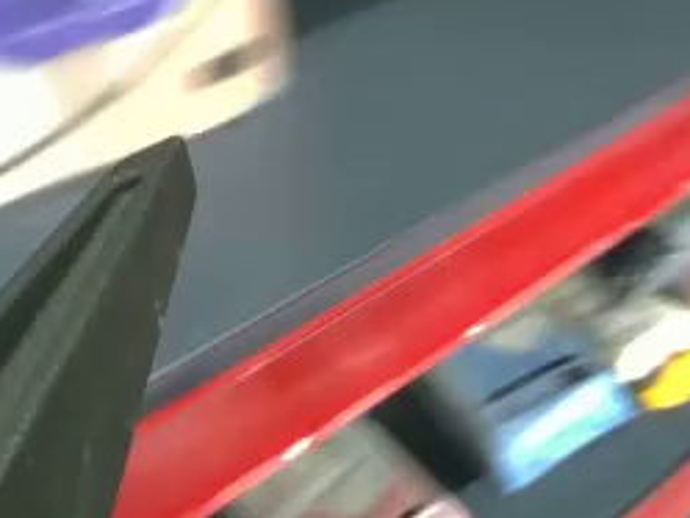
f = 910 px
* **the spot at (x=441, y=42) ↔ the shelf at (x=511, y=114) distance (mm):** 65
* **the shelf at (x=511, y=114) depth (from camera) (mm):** 376
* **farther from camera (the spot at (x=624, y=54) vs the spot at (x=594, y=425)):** spot at (x=594, y=425)
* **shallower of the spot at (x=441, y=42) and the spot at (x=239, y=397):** spot at (x=239, y=397)
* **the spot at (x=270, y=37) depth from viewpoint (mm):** 380
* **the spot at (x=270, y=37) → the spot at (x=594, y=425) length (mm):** 466
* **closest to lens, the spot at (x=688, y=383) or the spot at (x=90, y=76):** spot at (x=90, y=76)
